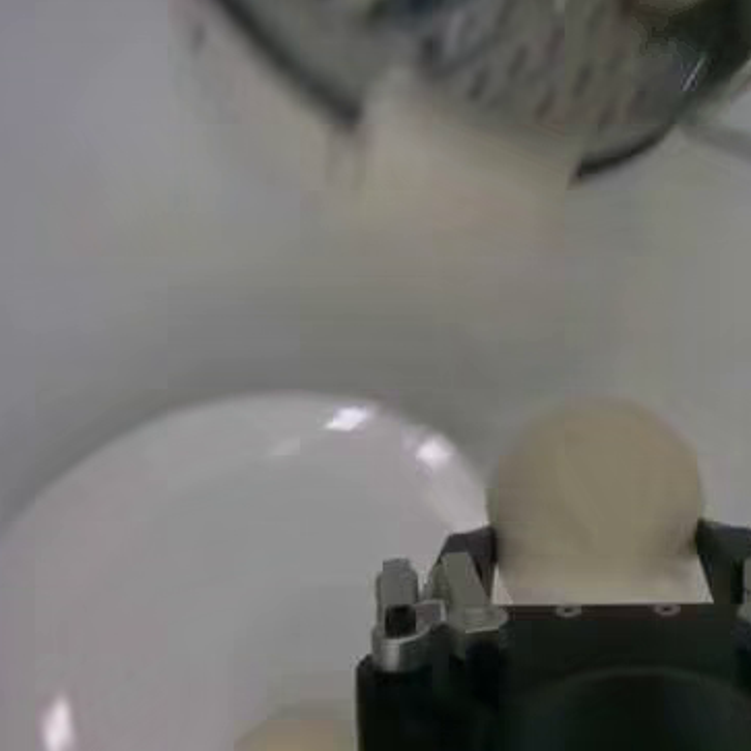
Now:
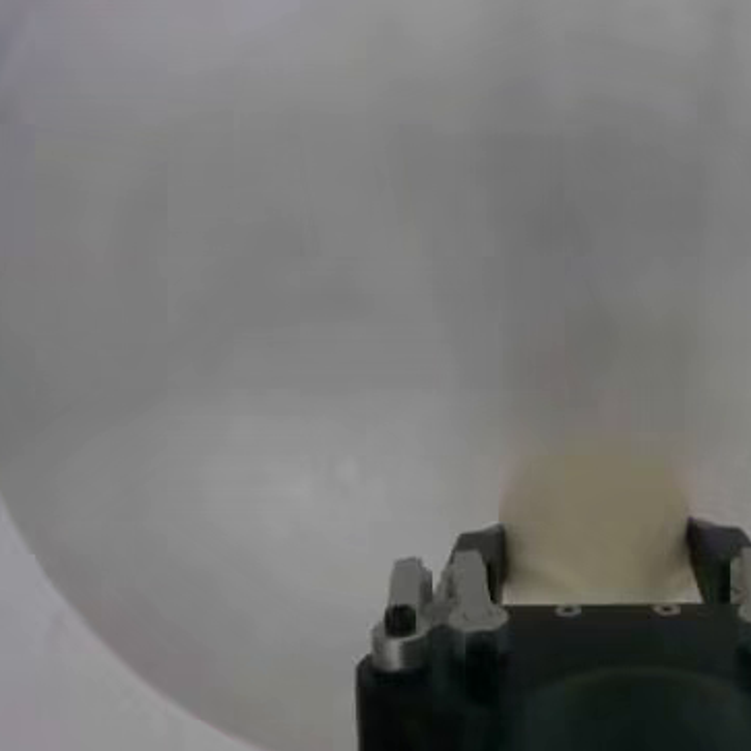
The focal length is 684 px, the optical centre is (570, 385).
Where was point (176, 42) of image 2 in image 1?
[141, 472]
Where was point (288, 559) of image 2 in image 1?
out of view
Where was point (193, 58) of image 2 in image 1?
[148, 481]
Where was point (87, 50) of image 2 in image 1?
[88, 476]
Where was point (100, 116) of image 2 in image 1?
[85, 511]
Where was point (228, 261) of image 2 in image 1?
[142, 593]
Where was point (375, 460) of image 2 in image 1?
[208, 715]
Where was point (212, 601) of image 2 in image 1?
out of view
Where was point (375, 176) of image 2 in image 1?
[242, 546]
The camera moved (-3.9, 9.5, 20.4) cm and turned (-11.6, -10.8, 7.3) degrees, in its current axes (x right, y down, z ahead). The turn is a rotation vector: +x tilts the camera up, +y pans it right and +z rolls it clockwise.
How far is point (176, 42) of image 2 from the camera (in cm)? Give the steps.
Match in image 1: (141, 472)
Lens distortion: small
Corrected for the turn = (141, 472) rotated by (11.6, 10.8, -7.3) degrees = (311, 372)
Parallax in y = 372 - 42 = 330 px
Pixels from centre = 372 - 385 = -13 px
Depth = (focal length * move down - pixels from centre * move ahead) / parallax = (684 * 9.5 - (-13) * 20.4) / 330 = (6498 - (-265.2)) / 330 = 6763.2 / 330 = 20.5 cm
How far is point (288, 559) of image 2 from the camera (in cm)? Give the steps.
Match in image 1: out of view, so can't triangulate
Depth by eye ≈ 22.9 cm
